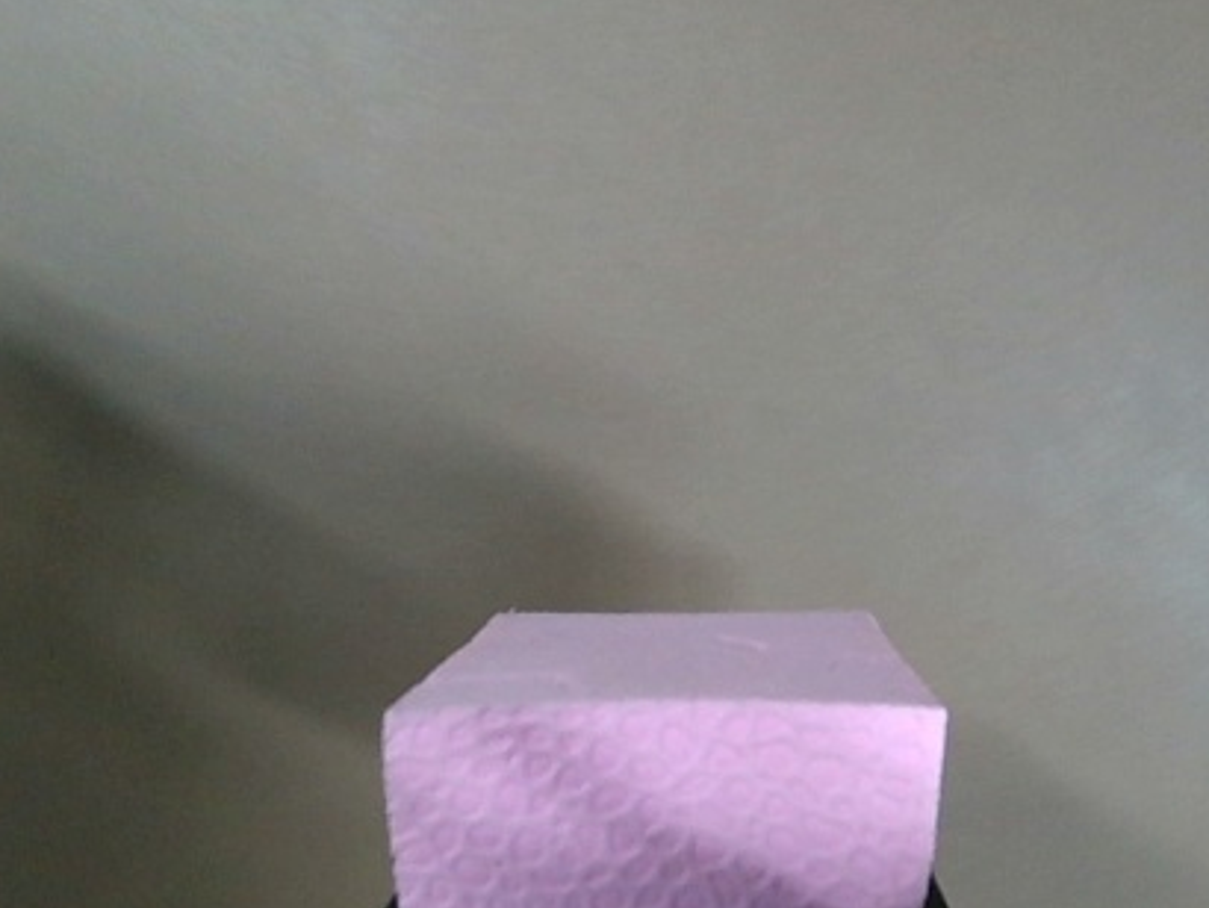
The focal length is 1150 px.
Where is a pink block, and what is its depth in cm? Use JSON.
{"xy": [664, 818], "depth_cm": 12.3}
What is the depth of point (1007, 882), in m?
0.273
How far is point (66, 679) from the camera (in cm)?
27.2
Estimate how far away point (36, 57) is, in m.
0.272
